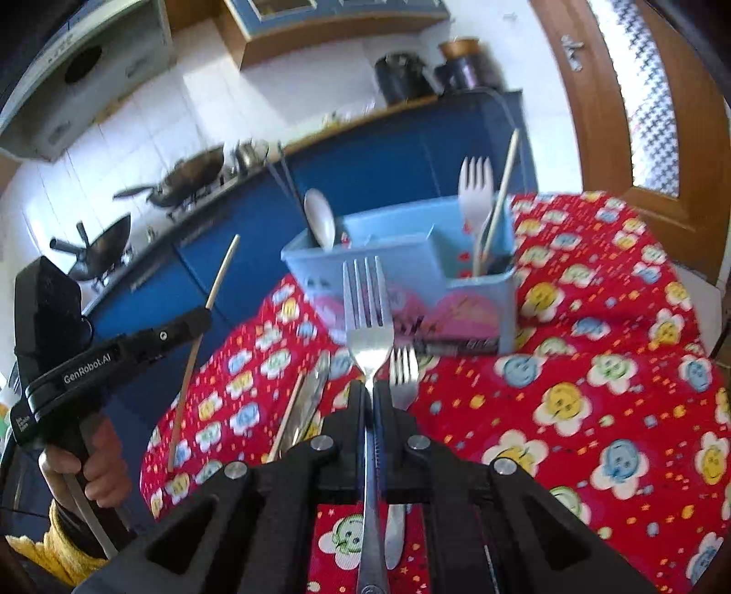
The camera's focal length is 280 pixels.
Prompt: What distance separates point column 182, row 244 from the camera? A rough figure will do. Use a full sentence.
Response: The distance from the camera to point column 182, row 244 comes out to 62 cm.

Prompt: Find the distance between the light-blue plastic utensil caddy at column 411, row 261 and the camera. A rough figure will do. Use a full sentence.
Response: The camera is separated from the light-blue plastic utensil caddy at column 411, row 261 by 18 cm.

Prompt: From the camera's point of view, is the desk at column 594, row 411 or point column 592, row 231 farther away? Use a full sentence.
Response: Checking point column 592, row 231 against the desk at column 594, row 411, the farther from the camera turns out to be point column 592, row 231.

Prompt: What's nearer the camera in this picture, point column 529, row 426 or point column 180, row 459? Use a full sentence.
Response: Comparing point column 529, row 426 with point column 180, row 459, the nearer to the camera is point column 529, row 426.

